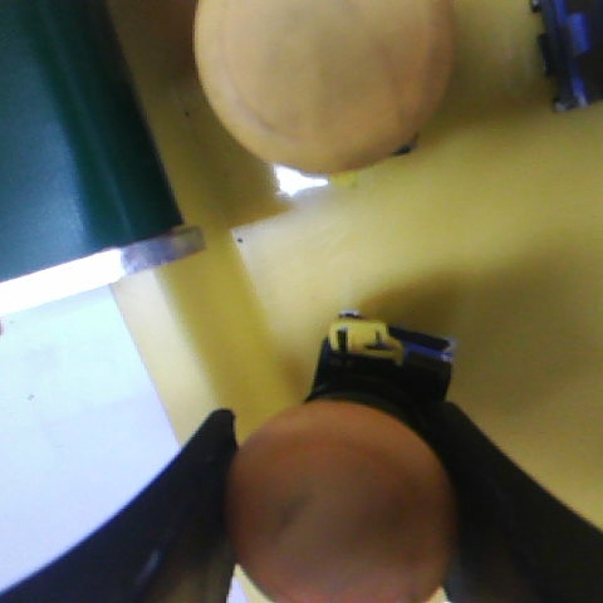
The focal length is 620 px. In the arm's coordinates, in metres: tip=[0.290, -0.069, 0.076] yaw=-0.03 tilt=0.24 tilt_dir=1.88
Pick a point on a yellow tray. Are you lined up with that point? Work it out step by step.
Yellow tray: at (555, 241)
Where the gripper would land: (343, 456)
Gap right in the picture: about 0.055 m
Gap up in the picture: about 0.036 m
Picture right, in the arm's axes = (cos(yaw), sin(yaw)) = (cos(-0.03), sin(-0.03)) = (1.000, -0.030)
Picture up, in the arm's axes = (-sin(yaw), cos(yaw)) = (0.030, 1.000)
Move = gap right * picture right + gap up * picture up = 0.055 * (1.000, -0.030) + 0.036 * (0.030, 1.000) = (0.056, 0.034) m
Target = tip + move = (0.290, -0.069) + (0.056, 0.034) = (0.346, -0.035) m
Distance to move = sqrt(0.056^2 + 0.034^2) = 0.066 m
Lined up (within 0.02 m)? 0.066 >= 0.02, so no
